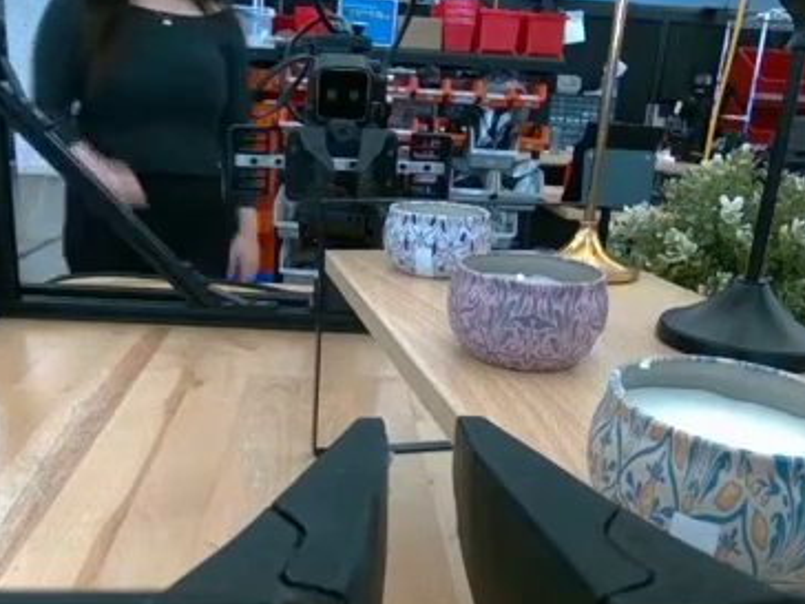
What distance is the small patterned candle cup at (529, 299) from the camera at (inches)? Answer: around 10.5 inches
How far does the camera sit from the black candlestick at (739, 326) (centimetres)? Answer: around 30.3 centimetres
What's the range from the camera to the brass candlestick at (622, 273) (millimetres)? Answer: around 426 millimetres
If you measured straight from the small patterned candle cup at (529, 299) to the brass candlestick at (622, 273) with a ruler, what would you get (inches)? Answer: around 7.4 inches
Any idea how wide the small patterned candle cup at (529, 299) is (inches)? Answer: around 2.4 inches
